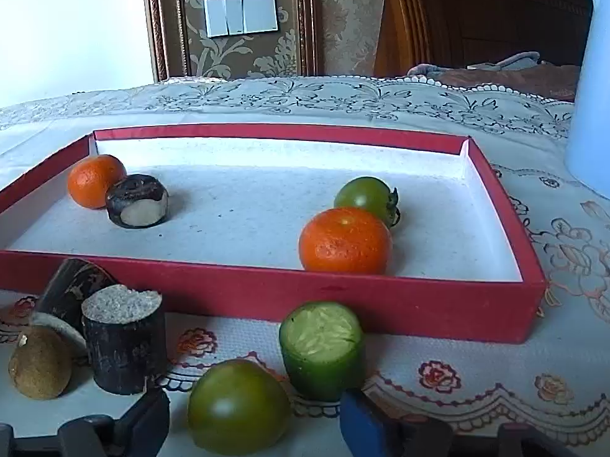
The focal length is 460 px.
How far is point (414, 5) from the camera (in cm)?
101.5
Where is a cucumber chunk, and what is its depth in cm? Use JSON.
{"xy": [322, 349], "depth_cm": 15.9}
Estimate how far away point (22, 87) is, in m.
0.849
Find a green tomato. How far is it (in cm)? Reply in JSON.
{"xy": [239, 407], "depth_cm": 14.2}
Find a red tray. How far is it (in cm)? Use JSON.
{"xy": [241, 289], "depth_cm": 19.7}
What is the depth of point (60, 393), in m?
0.179
